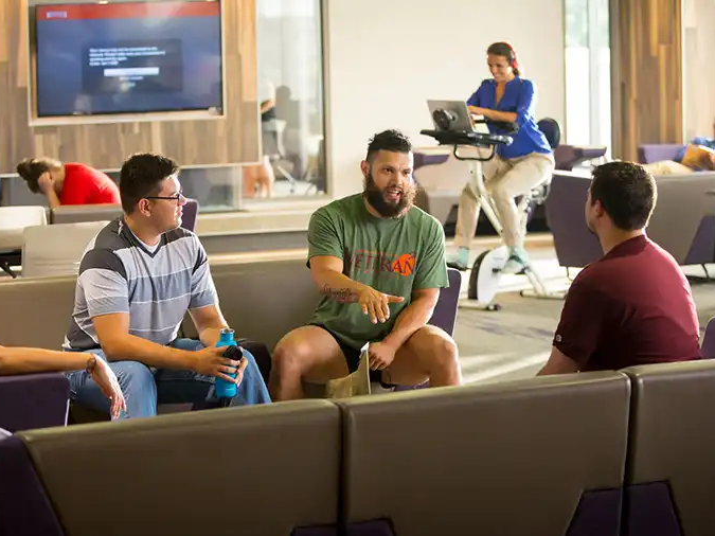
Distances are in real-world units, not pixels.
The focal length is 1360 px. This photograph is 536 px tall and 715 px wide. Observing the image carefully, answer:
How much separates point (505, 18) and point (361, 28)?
1.37m

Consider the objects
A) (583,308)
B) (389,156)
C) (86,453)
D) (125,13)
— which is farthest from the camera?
(125,13)

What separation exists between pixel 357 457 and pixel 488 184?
229 inches

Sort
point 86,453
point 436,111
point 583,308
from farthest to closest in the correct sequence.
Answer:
point 436,111, point 583,308, point 86,453

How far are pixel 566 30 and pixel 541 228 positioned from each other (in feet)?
6.55

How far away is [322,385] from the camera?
14.5ft

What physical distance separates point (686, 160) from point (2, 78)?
17.4 feet

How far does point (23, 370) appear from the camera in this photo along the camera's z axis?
3386mm

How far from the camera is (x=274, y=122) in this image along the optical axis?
11.9 metres

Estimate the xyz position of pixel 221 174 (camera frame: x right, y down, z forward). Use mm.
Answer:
(-1136, -786, 11421)

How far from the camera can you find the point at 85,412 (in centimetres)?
385

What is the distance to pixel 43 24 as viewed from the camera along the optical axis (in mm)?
10699

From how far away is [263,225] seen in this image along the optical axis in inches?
445

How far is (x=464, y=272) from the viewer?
9.08 meters

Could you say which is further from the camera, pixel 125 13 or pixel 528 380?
pixel 125 13

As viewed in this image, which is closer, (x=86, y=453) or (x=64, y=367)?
(x=86, y=453)

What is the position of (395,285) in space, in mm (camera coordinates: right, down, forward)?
(124, 57, 4427)

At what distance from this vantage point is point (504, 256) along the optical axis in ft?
27.0

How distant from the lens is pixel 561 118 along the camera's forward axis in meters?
12.6

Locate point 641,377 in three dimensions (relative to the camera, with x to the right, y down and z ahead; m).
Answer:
(0.62, 0.24, 2.97)

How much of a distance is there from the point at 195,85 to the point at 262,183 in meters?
1.08

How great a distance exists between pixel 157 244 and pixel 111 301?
10.9 inches

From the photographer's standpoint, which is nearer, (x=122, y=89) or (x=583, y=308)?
(x=583, y=308)
